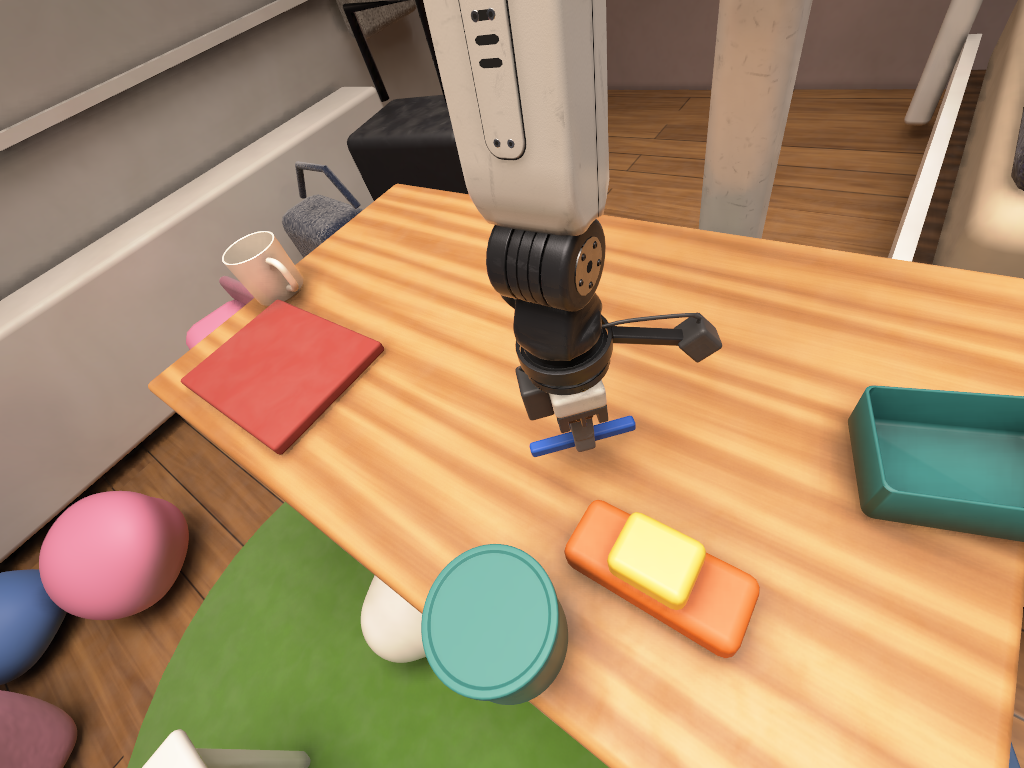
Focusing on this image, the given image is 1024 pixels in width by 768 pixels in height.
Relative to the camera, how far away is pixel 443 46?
0.659 feet

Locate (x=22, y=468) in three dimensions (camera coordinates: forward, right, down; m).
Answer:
(1.189, -1.269, 0.219)

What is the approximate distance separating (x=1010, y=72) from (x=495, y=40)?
1.31 m

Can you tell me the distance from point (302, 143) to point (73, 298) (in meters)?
0.78

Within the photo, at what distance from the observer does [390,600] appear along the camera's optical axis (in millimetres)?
784

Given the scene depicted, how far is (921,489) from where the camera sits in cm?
37.2

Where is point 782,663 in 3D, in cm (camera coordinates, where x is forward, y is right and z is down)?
(32.5, 19.2, 19.8)

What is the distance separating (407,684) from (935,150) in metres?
1.58

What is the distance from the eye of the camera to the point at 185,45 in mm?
1323

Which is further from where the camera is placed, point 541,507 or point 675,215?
point 675,215

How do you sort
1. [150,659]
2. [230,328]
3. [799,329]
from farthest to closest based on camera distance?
[150,659], [230,328], [799,329]

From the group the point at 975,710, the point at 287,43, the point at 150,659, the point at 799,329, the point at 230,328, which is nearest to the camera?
the point at 975,710

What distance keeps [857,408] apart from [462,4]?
16.66 inches

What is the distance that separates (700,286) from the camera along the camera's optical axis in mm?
575

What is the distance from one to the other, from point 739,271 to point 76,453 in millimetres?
1679

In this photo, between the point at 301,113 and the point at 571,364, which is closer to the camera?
the point at 571,364

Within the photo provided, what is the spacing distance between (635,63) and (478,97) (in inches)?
99.59

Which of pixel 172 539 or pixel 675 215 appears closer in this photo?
pixel 172 539

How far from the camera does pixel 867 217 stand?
1.36m

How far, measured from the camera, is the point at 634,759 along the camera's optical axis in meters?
0.31

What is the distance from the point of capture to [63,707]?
0.99 meters

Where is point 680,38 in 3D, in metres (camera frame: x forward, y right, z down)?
(2.034, 0.747, -1.532)

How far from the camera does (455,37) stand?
0.641ft
